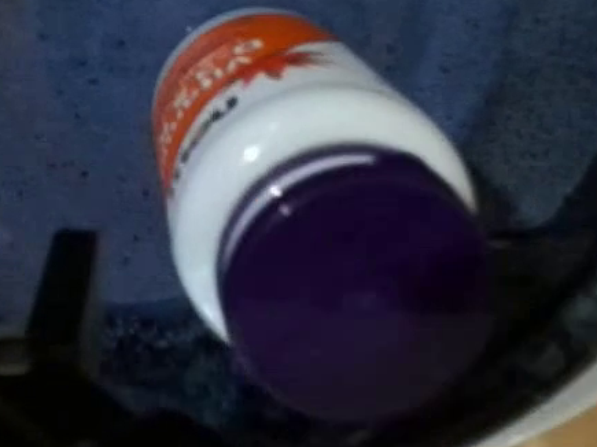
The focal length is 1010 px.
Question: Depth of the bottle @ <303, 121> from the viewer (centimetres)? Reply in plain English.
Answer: Roughly 15.9 centimeters from the viewpoint.

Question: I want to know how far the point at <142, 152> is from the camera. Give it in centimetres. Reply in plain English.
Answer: About 23.3 centimeters from the camera.

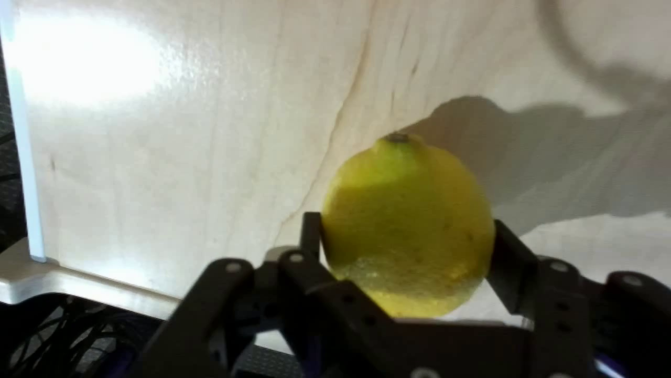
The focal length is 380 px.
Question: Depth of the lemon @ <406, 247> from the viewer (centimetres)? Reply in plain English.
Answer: Roughly 13.3 centimeters from the viewpoint.

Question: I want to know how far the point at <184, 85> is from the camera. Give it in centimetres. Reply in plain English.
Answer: About 17.6 centimeters from the camera.

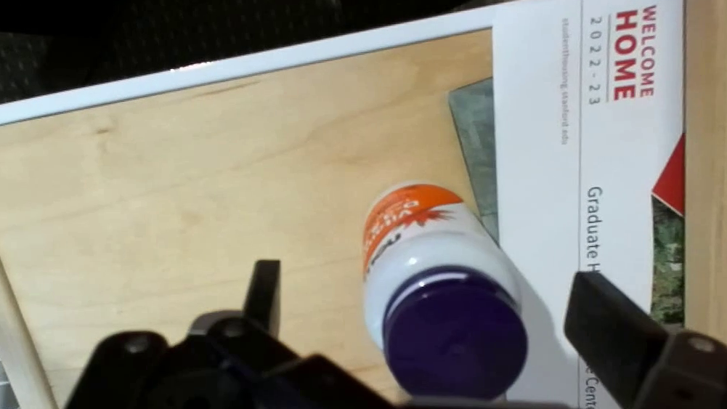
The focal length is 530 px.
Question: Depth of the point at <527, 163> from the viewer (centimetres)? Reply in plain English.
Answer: Roughly 24.0 centimeters from the viewpoint.

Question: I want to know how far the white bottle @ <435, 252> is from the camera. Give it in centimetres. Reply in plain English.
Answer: About 17.1 centimeters from the camera.

